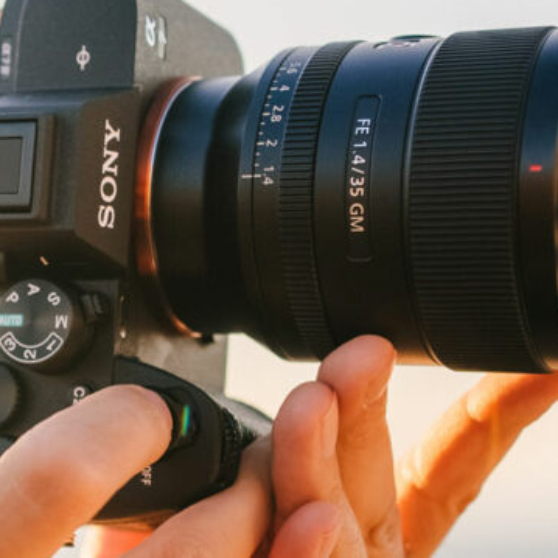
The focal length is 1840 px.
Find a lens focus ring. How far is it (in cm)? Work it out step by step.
Location: (471, 199)
Edge pixels: (465, 367), (474, 31)
Span in the image = √((474 − 465)² + (367 − 31)²) = 336 px
True span ≈ 7.0 cm
Depth = focal length × true span / span in the image = 1840 × 7.0 / 336 = 38.3 cm
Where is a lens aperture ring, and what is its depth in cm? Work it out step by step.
Location: (305, 198)
Edge pixels: (302, 341), (324, 45)
Span in the image = √((324 − 302)² + (341 − 45)²) = 297 px
True span ≈ 6.4 cm
Depth = focal length × true span / span in the image = 1840 × 6.4 / 297 = 39.6 cm
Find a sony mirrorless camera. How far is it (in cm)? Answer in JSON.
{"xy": [265, 205], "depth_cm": 40.1}
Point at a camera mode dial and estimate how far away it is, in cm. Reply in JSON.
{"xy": [39, 325], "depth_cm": 40.1}
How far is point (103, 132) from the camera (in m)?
0.408
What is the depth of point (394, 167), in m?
0.387
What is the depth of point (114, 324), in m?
0.405
